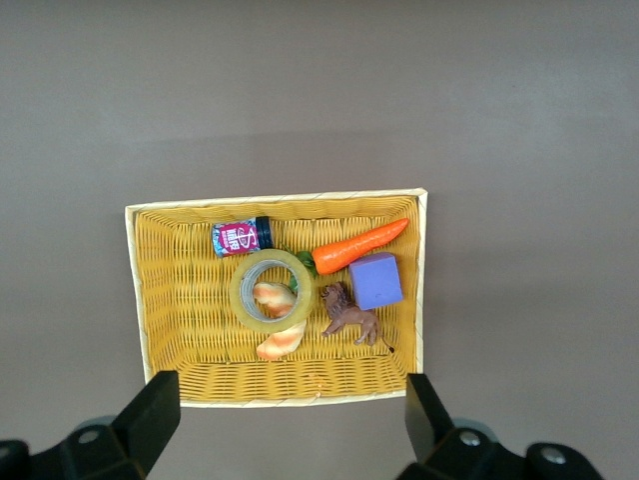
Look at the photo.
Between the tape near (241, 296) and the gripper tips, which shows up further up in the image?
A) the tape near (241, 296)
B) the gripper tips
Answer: A
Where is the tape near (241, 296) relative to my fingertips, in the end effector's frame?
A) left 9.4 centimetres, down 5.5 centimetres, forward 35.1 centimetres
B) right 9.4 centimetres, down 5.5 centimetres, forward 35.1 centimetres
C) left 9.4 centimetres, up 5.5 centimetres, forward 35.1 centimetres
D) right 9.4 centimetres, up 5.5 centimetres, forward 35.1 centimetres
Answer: A
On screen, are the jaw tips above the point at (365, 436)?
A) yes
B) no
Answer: A
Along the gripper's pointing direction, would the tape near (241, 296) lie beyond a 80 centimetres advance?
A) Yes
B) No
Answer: B
